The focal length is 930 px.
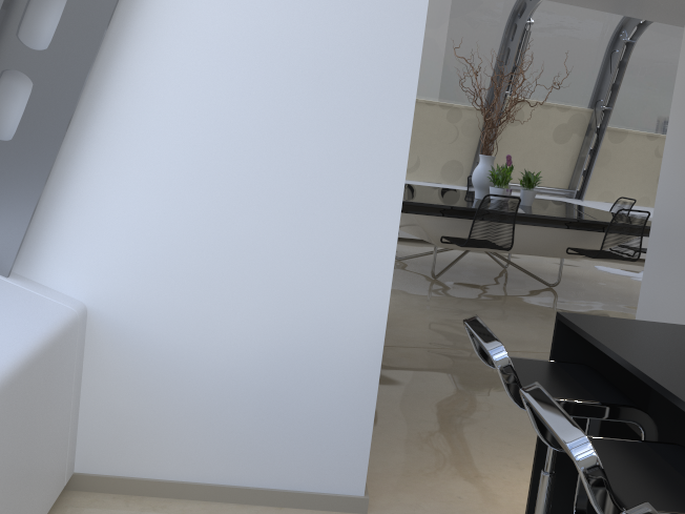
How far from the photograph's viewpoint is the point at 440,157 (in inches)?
460

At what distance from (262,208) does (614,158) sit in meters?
10.1

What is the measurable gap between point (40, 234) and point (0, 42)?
60 cm

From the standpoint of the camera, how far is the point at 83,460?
10.4 feet

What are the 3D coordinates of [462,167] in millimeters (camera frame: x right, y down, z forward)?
(1537, -1141, 11830)

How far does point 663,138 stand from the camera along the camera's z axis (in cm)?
1236

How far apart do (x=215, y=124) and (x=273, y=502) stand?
1.29 meters

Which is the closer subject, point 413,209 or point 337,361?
point 337,361

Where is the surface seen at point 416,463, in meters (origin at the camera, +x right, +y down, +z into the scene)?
(0.30, 0.84, 3.77)

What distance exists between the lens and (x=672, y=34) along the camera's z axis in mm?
11659

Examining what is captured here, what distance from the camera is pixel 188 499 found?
125 inches

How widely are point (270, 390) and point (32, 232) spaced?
36.2 inches

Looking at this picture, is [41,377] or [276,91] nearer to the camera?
[41,377]

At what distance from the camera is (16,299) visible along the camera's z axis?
2.82 meters

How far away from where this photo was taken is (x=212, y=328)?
3118 millimetres

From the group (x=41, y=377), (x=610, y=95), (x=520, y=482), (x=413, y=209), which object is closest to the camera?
(x=41, y=377)

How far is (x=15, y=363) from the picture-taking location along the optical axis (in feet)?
7.73

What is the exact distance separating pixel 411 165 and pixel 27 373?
9.47 meters

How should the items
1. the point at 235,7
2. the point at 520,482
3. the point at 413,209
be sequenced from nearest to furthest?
1. the point at 235,7
2. the point at 520,482
3. the point at 413,209

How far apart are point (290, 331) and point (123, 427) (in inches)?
25.2

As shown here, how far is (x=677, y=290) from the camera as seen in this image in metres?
5.70

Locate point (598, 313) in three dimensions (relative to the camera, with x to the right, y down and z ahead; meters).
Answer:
(2.19, 0.49, 7.87)
